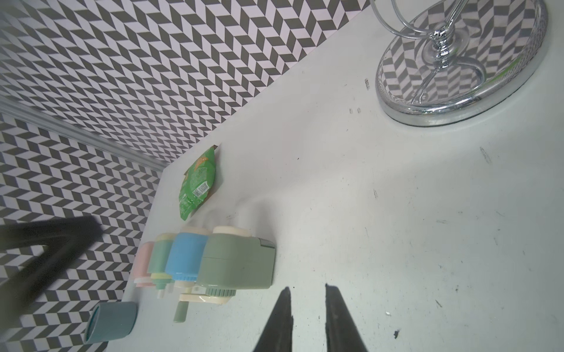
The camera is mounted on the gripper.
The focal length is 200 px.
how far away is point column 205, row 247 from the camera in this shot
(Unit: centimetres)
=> 22.6 cm
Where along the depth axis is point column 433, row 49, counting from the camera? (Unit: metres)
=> 0.203 m
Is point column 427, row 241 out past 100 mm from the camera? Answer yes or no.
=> Yes
